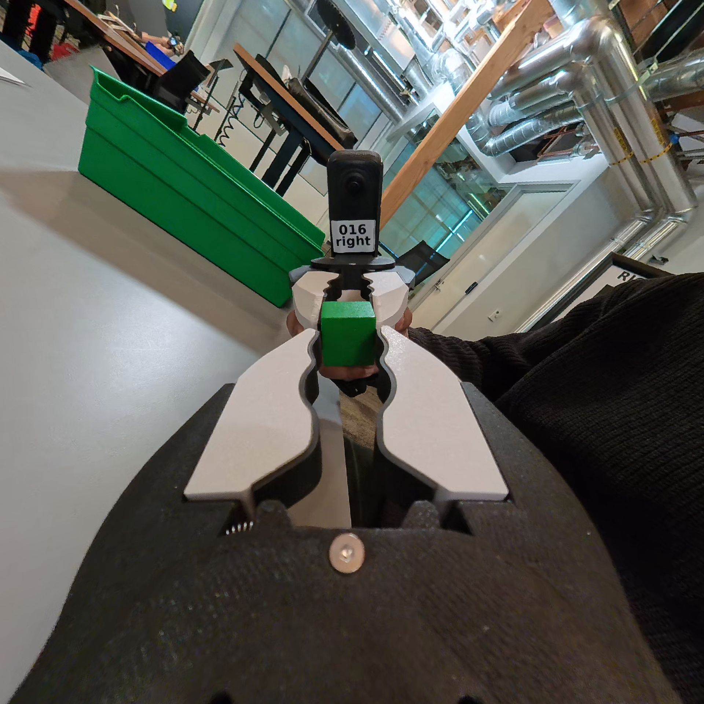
At what distance from the camera does the small green block at pixel (348, 335) appear in centimetres? Answer in JSON.
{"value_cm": 13.6}
The black knitted sleeve at pixel (571, 381) is how far from the camera in centimetres? Answer in JSON.
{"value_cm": 30.1}
i need the depth for the green bin at pixel (183, 179)
(Unit: centimetres) Answer in JSON.
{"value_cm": 33.2}
Judging from the image, how far is the green bin at pixel (183, 179) from pixel (35, 92) in centimetres? Answer in JSON.
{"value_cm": 31.7}
How far is pixel (544, 564) to the small green block at pixel (348, 335) in centimetres? Answer in JSON.
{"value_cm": 10.2}
